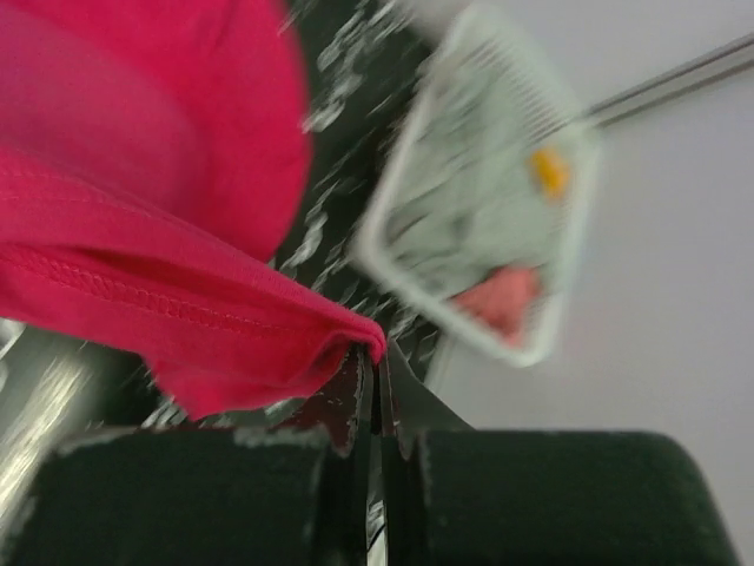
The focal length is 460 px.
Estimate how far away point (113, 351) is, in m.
0.38
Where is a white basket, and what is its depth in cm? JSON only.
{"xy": [483, 26], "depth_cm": 52.1}
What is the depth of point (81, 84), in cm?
34.4
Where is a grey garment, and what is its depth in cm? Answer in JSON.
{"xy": [473, 215], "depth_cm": 47.5}
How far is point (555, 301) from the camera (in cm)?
53.1
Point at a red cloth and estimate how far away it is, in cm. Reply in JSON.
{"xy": [156, 152], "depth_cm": 37.6}
